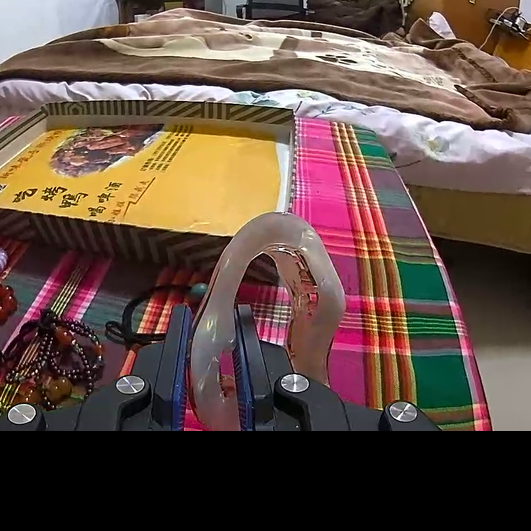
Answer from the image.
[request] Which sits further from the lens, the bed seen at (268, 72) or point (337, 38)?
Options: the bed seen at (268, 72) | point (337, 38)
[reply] point (337, 38)
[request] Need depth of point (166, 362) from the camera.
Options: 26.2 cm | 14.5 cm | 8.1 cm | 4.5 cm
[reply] 8.1 cm
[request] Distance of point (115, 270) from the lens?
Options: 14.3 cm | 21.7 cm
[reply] 21.7 cm
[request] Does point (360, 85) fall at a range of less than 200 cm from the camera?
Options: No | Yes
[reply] Yes
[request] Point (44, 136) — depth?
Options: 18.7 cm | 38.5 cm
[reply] 38.5 cm
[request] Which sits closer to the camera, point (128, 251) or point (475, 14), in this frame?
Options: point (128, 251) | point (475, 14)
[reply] point (128, 251)
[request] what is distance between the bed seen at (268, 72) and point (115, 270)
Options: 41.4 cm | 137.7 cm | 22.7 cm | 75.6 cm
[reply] 75.6 cm
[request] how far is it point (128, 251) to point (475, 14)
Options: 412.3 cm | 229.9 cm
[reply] 229.9 cm
